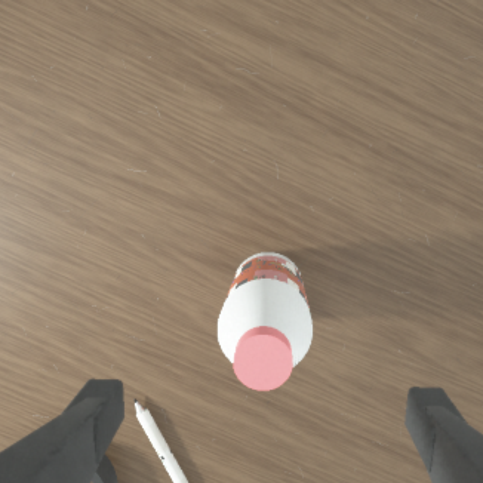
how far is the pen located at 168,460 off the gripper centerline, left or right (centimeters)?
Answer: 8.9 cm to the left
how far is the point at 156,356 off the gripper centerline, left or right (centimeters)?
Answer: 9.7 cm to the left
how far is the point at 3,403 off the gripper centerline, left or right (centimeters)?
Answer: 23.3 cm to the left
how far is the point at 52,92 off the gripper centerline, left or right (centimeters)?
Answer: 16.5 cm to the left
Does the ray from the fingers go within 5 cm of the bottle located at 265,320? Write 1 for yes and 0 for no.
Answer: 1
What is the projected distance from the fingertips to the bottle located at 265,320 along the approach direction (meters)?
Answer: 0.134 m
